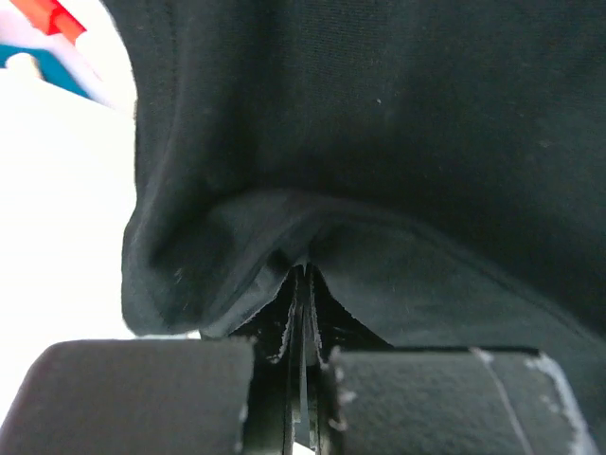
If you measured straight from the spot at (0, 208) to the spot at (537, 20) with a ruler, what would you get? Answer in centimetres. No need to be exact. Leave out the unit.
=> 23
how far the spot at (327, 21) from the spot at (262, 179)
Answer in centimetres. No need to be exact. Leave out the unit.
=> 5
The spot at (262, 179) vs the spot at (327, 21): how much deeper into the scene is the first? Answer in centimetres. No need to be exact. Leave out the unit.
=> 3
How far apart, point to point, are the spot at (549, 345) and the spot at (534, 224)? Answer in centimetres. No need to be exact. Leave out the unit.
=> 5
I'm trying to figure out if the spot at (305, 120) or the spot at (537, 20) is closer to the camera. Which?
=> spot at (537, 20)
